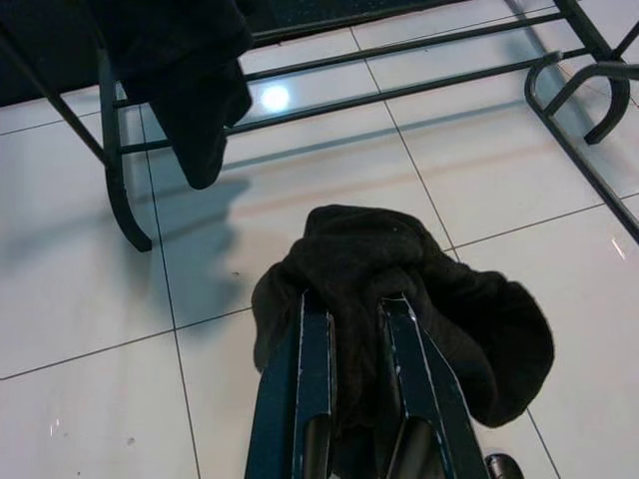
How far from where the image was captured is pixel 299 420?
0.212 ft

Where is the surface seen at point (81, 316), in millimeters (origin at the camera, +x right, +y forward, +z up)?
(-458, 761, -148)

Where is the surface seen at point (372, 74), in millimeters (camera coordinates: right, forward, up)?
(119, 955, 390)

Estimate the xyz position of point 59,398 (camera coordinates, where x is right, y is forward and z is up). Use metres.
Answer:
(-0.462, 0.704, -0.281)

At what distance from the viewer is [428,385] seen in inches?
2.79

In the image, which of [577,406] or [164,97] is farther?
[577,406]

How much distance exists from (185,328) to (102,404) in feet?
0.603

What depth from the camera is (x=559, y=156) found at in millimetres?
875

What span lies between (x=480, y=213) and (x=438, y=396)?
82.6 centimetres

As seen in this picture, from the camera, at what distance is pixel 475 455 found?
0.063 meters

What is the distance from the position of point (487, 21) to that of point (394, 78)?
0.318 metres

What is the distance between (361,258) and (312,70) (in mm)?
947

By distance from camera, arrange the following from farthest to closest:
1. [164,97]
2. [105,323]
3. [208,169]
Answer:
[105,323] > [208,169] > [164,97]

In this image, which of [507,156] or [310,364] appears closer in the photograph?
[310,364]

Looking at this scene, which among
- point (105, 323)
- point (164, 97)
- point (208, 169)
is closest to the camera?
point (164, 97)

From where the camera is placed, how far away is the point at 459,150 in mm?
881

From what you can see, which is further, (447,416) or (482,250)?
(482,250)

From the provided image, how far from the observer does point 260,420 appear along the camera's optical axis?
0.068 meters

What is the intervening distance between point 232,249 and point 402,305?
29.60 inches

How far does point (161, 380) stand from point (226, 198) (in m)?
0.374

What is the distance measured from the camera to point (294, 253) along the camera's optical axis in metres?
0.108

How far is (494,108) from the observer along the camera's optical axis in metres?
0.920

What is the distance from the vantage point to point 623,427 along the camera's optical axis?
0.678 meters
